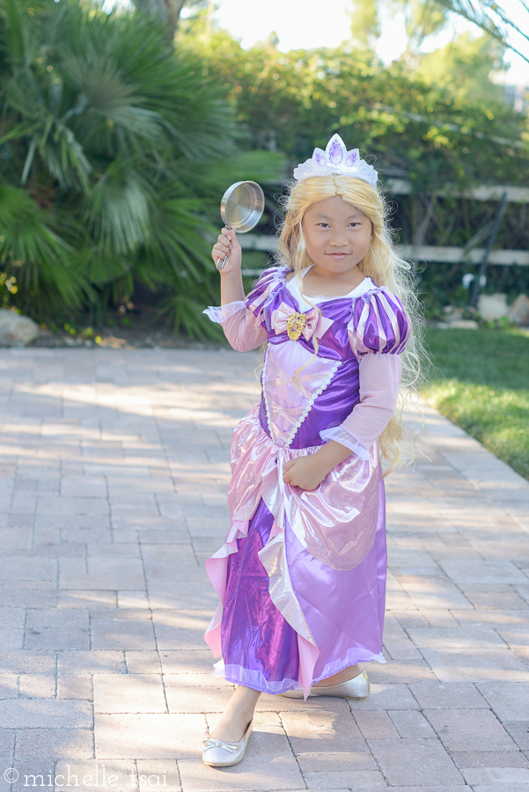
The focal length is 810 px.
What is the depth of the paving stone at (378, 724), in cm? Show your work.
Edge pixels: (353, 712), (398, 736)
True size ≈ 13.8 cm
Size in the image = √((398 − 353)² + (736 − 712)²) = 51 px
Depth = focal length × true size / size in the image = 810 × 13.8 / 51 = 219.2 cm
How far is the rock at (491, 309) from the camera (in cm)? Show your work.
Edge pixels: (477, 307), (508, 307)
True size ≈ 33.0 cm
Size in the image = 508 − 477 = 31 px
Depth = focal length × true size / size in the image = 810 × 33.0 / 31 = 862.3 cm
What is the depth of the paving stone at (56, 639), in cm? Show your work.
Edge pixels: (24, 639), (88, 639)
True size ≈ 20.0 cm
Size in the image = 88 − 24 = 64 px
Depth = focal length × true size / size in the image = 810 × 20.0 / 64 = 253.1 cm
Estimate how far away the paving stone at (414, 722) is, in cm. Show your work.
Edge pixels: (388, 711), (434, 737)
True size ≈ 14.5 cm
Size in the image = √((434 − 388)² + (737 − 711)²) = 53 px
Depth = focal length × true size / size in the image = 810 × 14.5 / 53 = 221.6 cm
